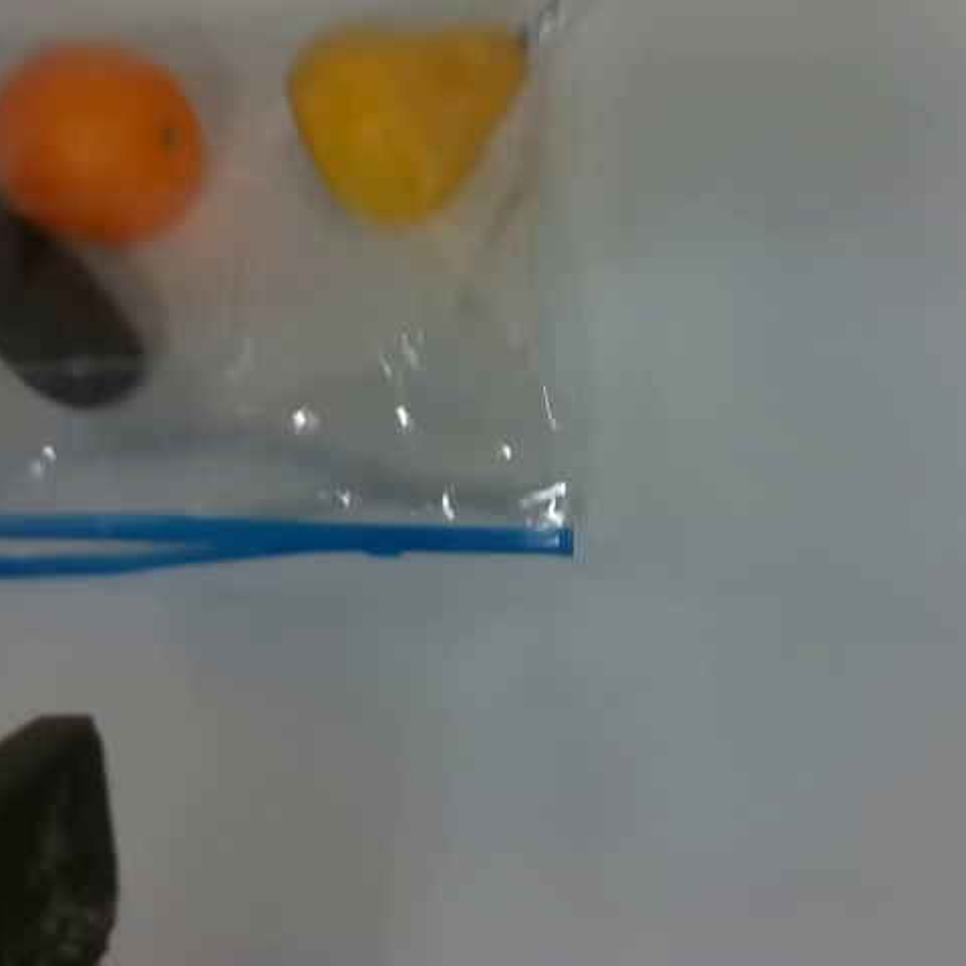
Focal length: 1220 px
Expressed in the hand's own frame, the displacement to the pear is 4 cm left, 3 cm up and 33 cm forward.
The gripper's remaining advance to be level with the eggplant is 37 cm.
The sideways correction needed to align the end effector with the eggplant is 18 cm left.
